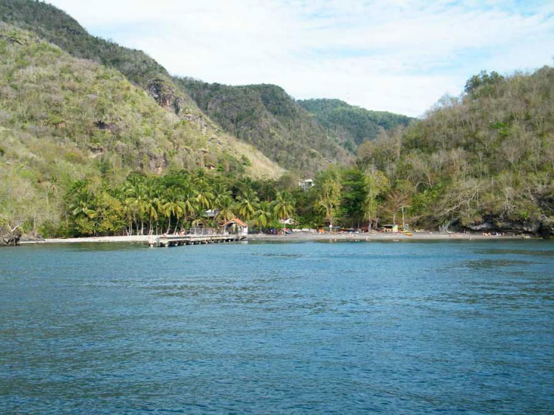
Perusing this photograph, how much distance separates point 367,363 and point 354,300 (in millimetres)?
12628

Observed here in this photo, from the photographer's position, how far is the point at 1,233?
78.8 m

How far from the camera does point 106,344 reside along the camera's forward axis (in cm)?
2190

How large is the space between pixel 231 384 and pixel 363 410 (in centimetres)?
444

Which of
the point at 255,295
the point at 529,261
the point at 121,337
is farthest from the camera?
the point at 529,261

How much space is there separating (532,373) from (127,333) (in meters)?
16.3

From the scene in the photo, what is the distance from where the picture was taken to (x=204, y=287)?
1470 inches

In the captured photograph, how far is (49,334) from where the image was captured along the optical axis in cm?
2335

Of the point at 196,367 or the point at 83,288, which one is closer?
the point at 196,367

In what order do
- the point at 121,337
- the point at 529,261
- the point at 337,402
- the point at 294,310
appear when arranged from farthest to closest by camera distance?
1. the point at 529,261
2. the point at 294,310
3. the point at 121,337
4. the point at 337,402

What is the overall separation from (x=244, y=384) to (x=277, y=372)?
63.0 inches

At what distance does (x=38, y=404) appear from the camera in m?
15.5

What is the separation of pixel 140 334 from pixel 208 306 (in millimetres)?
6831

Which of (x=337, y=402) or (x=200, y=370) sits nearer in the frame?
(x=337, y=402)

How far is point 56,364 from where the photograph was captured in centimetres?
1923

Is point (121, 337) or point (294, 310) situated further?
point (294, 310)

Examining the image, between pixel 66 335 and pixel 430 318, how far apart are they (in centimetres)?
1746

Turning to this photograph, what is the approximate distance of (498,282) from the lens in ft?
130

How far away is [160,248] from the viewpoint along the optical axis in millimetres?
77209

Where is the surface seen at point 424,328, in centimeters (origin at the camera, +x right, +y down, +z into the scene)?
(686, 565, 2501)

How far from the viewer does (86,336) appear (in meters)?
23.0

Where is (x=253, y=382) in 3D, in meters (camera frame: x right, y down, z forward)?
(-0.79, 5.80, 17.63)

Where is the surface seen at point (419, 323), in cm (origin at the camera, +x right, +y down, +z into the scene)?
(692, 564, 2608)
